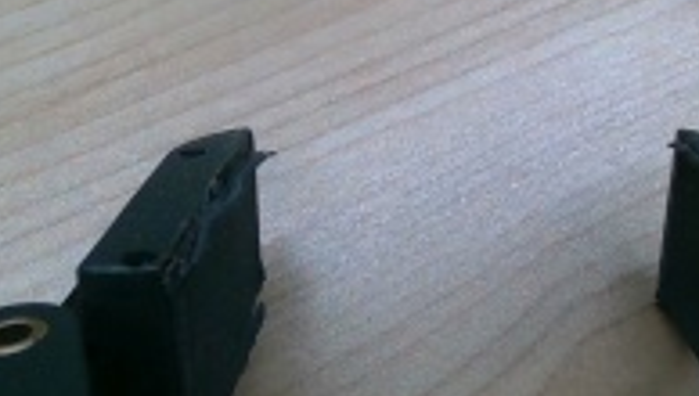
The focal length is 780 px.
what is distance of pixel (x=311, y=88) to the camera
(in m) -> 0.125 m
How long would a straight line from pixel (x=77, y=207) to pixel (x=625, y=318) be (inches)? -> 3.1 in
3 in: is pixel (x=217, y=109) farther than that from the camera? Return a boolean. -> true
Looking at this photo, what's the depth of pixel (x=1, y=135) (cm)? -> 12.4 cm
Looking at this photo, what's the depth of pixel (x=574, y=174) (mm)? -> 116 mm
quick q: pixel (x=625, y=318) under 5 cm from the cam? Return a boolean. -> false
